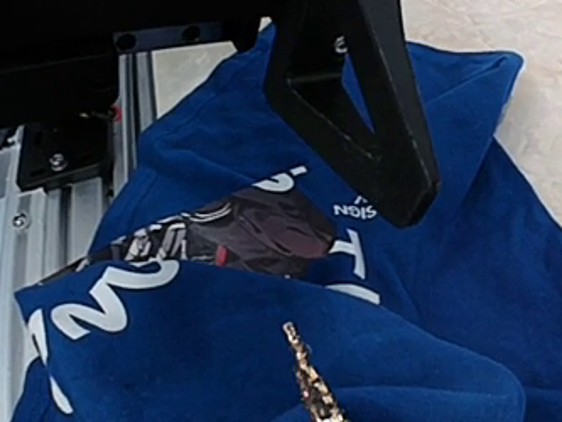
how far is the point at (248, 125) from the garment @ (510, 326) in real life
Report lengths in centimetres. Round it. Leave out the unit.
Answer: 20
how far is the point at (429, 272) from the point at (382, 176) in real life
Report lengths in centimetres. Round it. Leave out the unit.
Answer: 17
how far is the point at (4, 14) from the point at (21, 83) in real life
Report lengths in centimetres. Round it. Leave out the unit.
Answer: 2
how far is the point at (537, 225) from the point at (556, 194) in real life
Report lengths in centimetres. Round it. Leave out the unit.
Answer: 3
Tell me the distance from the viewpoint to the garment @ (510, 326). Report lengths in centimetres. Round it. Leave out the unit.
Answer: 25
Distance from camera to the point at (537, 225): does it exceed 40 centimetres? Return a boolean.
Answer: false
